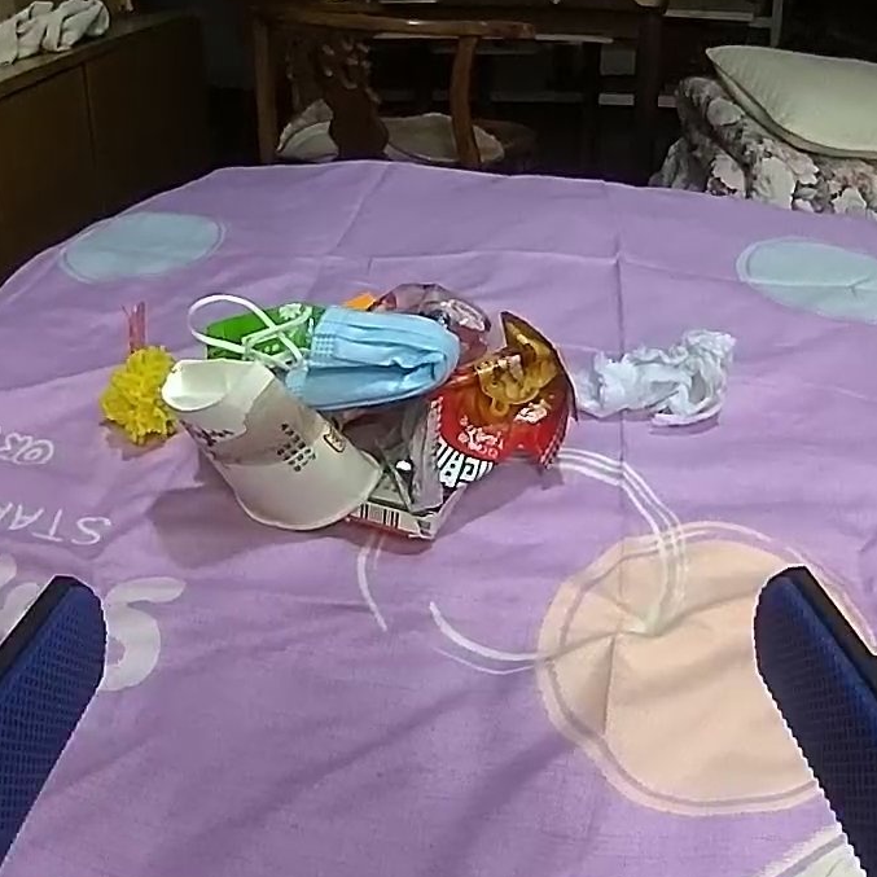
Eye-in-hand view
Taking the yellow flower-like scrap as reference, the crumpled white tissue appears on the right side in the photo.
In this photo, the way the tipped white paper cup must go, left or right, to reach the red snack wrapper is right.
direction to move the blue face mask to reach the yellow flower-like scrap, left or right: left
